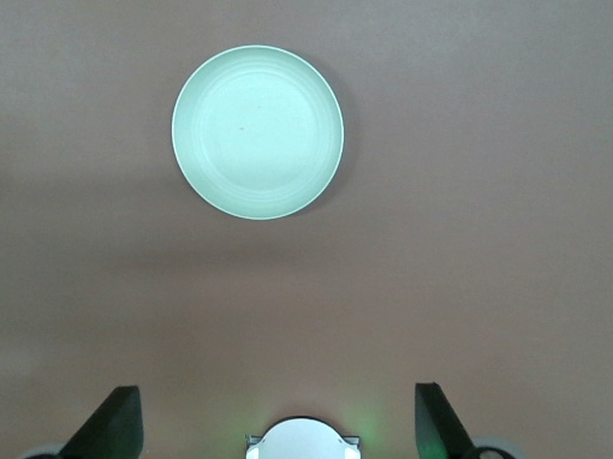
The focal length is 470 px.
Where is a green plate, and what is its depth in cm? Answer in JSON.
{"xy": [256, 115], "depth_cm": 61.7}
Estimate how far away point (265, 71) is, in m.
0.600
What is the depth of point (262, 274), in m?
0.683
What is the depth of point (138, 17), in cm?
59.3
